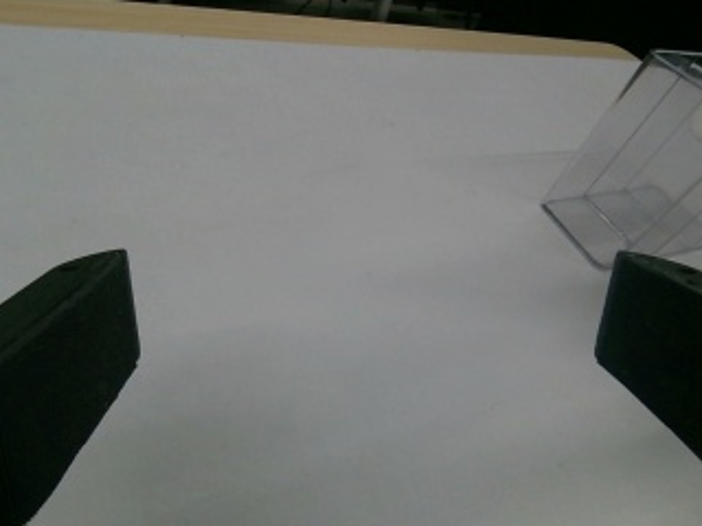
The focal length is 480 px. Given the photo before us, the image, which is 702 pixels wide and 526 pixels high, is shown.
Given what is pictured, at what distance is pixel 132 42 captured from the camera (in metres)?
0.315

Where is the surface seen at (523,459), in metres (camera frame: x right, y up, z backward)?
(0.068, -0.078, -0.191)

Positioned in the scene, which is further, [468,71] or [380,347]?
[468,71]

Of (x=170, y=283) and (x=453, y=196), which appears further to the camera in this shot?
(x=453, y=196)

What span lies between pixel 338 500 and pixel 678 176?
21.5cm

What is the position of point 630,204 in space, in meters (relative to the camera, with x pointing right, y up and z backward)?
(0.150, 0.031, -0.259)

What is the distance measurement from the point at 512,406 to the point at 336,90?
24.4 centimetres

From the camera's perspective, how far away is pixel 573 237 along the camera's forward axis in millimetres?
294

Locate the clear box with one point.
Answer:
[643,165]

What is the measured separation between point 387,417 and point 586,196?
0.186 meters

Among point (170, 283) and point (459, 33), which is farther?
point (459, 33)

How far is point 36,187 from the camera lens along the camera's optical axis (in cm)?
21.4

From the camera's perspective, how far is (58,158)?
0.229 meters

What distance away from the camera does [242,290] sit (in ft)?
0.682

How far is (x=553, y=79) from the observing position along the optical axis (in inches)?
17.88

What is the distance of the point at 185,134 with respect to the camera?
26.7 centimetres

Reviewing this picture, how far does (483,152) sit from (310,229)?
0.524 feet

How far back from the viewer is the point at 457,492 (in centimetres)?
17.5
